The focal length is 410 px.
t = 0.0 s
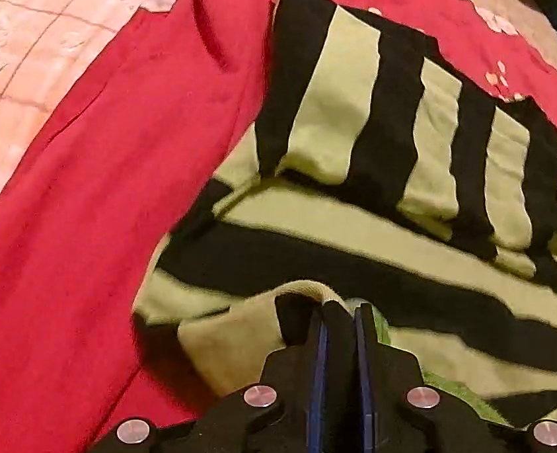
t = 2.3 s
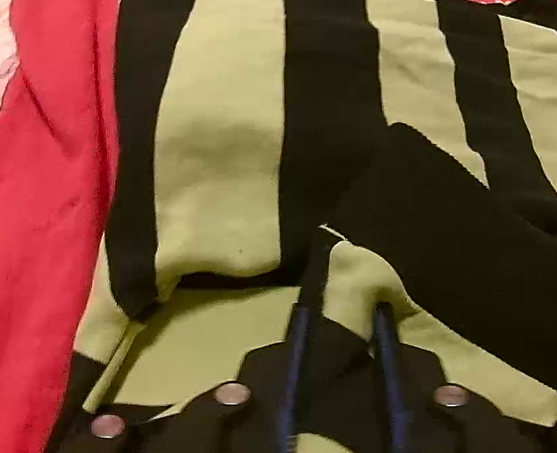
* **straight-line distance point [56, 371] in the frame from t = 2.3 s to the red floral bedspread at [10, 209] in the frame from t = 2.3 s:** 7.4 centimetres.
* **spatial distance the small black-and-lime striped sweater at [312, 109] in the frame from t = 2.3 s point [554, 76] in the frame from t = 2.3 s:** 15.8 centimetres.
